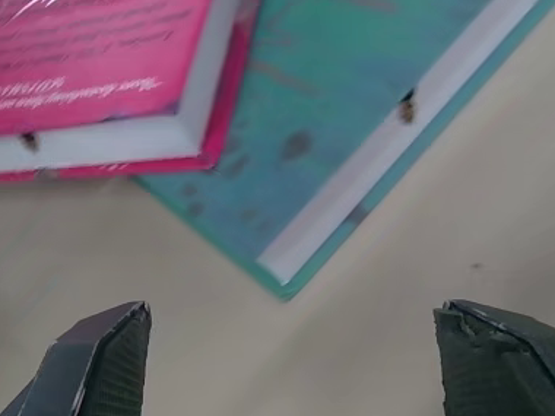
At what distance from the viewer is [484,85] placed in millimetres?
214

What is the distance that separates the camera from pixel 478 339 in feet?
0.278

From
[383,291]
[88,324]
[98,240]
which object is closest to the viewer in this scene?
[88,324]

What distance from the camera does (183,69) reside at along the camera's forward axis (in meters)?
0.188

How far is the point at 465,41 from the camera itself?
0.654 ft

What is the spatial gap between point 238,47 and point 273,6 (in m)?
0.029

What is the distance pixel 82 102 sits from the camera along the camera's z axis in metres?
0.196

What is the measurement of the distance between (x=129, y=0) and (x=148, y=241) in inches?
3.64

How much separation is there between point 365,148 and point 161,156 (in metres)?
0.071

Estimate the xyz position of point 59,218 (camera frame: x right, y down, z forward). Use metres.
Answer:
(-0.102, 0.005, 0.262)

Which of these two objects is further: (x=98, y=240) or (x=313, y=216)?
(x=98, y=240)

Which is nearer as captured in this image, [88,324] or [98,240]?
[88,324]

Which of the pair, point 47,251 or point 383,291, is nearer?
point 383,291

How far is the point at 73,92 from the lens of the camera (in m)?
0.200

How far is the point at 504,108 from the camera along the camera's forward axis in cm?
20.7

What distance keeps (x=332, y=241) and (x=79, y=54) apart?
0.114 metres

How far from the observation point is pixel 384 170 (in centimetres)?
20.1

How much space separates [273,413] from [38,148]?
128mm

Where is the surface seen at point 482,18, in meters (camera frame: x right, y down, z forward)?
(0.067, -0.062, 0.201)

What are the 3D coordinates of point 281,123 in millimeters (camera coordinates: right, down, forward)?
(1, -29, 204)

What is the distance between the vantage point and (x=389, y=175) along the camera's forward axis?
0.204 m

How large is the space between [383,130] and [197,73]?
2.49 inches

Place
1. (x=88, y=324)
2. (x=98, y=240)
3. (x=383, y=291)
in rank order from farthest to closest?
(x=98, y=240) → (x=383, y=291) → (x=88, y=324)
